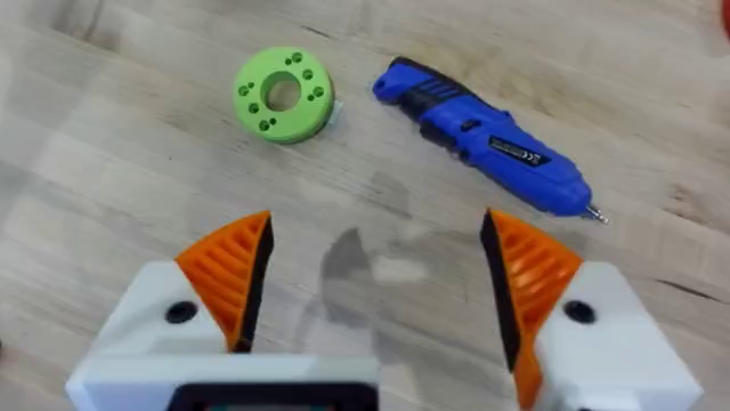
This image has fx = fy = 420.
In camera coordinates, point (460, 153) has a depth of 36 cm.
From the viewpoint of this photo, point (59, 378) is 38 cm away.
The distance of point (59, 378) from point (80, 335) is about 4 cm.
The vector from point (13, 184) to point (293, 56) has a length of 30 cm.
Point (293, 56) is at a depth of 38 cm.
